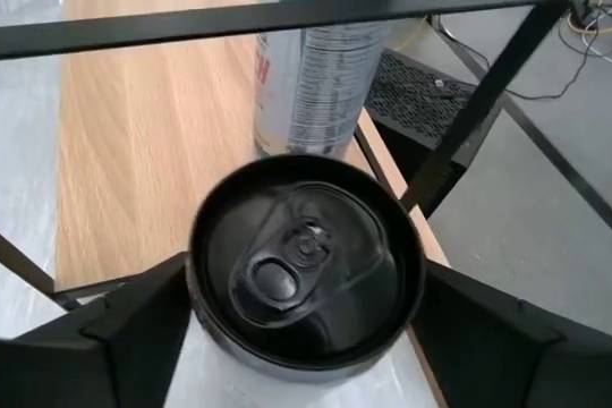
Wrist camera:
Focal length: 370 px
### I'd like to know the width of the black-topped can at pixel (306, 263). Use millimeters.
55mm, roughly.

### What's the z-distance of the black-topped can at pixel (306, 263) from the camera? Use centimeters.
Somewhere near 8.8cm.

